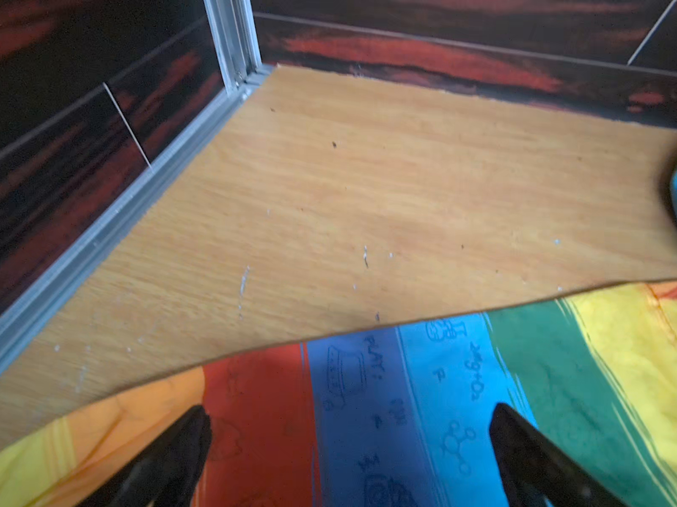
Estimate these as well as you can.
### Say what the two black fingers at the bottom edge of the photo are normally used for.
Gripping and picking things up

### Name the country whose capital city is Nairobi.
Kenya

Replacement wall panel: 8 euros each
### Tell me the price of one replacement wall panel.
8 euros

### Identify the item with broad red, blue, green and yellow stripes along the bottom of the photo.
It is a piece of colourful fabric printed with small doodles.

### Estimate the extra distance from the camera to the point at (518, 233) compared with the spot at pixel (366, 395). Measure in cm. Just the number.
7.3

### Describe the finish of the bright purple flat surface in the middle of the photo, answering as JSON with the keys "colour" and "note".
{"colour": "light brown", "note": "The flat surface is not purple; it has a light brown wood-grain look."}

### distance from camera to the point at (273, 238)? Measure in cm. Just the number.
21.4

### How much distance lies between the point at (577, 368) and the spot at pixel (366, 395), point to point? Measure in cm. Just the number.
11.9

